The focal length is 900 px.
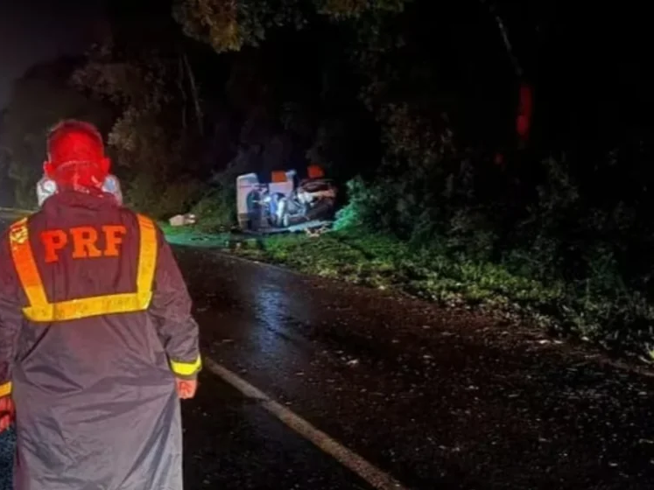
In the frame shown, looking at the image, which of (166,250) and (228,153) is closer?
(166,250)

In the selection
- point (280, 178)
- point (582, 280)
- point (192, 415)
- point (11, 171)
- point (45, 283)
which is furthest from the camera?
point (11, 171)

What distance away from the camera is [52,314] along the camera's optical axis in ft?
9.94

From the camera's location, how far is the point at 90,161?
3195mm

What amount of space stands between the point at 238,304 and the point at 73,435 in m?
8.59

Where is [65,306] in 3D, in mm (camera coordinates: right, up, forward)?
(-886, -209, 3042)

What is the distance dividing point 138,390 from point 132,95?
1241 inches

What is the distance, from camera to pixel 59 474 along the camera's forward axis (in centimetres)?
306

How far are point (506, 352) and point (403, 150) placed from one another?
36.0 ft

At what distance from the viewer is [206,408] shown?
6.89 metres

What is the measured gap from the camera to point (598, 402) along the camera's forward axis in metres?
7.01

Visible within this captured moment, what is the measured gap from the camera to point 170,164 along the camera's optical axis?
33188 millimetres

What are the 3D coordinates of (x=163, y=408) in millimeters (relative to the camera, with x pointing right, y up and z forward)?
(-590, -589, 3244)

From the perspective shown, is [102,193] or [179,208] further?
[179,208]

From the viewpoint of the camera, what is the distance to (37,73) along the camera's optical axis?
53216 millimetres

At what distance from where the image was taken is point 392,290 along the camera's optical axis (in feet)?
41.3

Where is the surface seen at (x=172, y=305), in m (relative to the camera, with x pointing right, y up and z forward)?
(-0.56, -0.22, 3.26)

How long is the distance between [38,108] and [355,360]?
153 feet

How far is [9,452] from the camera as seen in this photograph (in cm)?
593

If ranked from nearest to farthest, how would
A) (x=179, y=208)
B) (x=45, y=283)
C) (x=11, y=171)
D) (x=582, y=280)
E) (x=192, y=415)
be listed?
(x=45, y=283) → (x=192, y=415) → (x=582, y=280) → (x=179, y=208) → (x=11, y=171)

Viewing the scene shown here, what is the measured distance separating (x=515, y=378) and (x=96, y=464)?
5208 mm

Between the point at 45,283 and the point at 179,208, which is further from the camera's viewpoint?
the point at 179,208

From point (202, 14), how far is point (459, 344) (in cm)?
699
